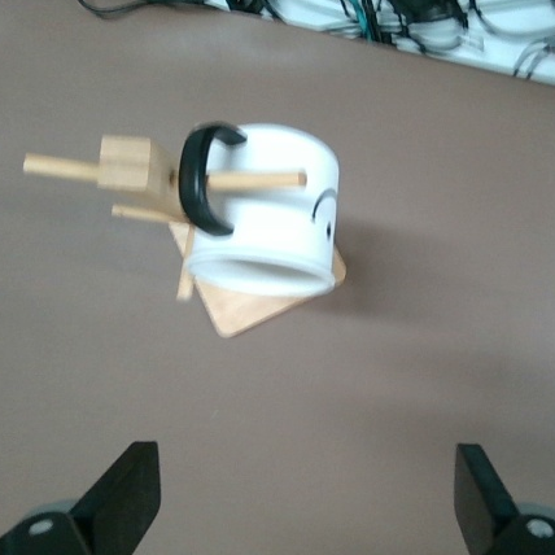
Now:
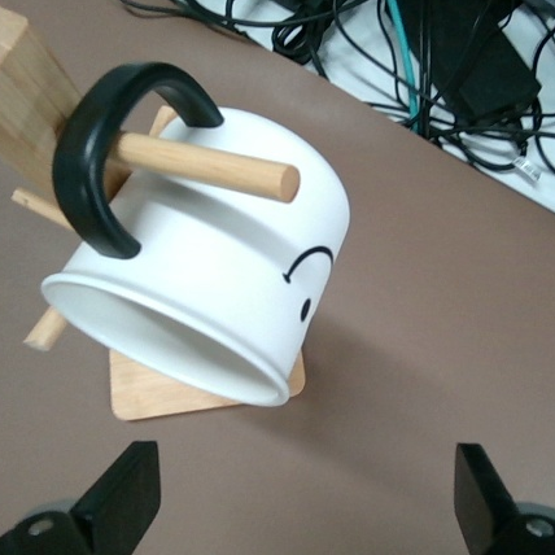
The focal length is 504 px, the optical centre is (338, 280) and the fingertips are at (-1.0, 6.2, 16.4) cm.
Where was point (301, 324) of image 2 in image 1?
[329, 238]
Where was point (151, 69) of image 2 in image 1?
[209, 130]
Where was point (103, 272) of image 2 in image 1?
[216, 246]
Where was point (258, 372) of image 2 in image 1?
[312, 275]
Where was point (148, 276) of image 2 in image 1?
[241, 241]
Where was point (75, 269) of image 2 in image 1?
[200, 248]
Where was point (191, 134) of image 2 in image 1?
[230, 149]
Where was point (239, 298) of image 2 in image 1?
[292, 237]
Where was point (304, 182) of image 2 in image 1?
[309, 170]
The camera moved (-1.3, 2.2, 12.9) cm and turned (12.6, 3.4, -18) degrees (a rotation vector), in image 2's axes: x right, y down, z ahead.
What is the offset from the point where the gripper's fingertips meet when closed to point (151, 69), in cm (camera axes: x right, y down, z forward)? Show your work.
Same point in image 1: (209, 130)
Lens distortion: small
With the camera's turn undone = (209, 130) rotated by (-12.6, -3.4, 18) degrees = (218, 207)
Disparity in y = 207 - 69 = 138 px
Pixels from centre = 207 - 280 = -73 px
Depth = (focal length × move down - pixels from centre × move ahead) / disparity = (504 × 2.2 - (-73) × 12.9) / 138 = (1108.8 - (-941.7)) / 138 = 2050.5 / 138 = 14.9 cm
Right of the camera = (x - centre x) × depth / focal length = (151 - 338) × 14.9 / 504 = -5.5 cm
Down from the camera = (y - centre y) × depth / focal length = (69 - 280) × 14.9 / 504 = -6.2 cm
Offset = (right, down, depth) - fingertips = (-5.5, -6.2, 14.9) - (-1.0, 6.2, 16.4) = (-4.5, -12.4, -1.5) cm
If I closed now, would that point be between the fingertips? no
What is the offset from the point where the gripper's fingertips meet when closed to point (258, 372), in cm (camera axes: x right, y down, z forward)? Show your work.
Same point in image 1: (312, 275)
Lens distortion: small
With the camera's turn undone = (312, 275) rotated by (-12.6, -3.4, 18) degrees = (267, 373)
Disparity in x = 267 - 258 = 9 px, too small to triangulate
Estimated depth ≈ 20.0 cm
Right of the camera = (x - centre x) × depth / focal length = (258 - 338) × 20.0 / 504 = -3.2 cm
Down from the camera = (y - centre y) × depth / focal length = (372 - 280) × 20.0 / 504 = 3.7 cm
Offset = (right, down, depth) - fingertips = (-3.2, 3.7, 20.0) - (-1.0, 6.2, 16.4) = (-2.2, -2.5, 3.6) cm
If I closed now, would that point be between the fingertips? no
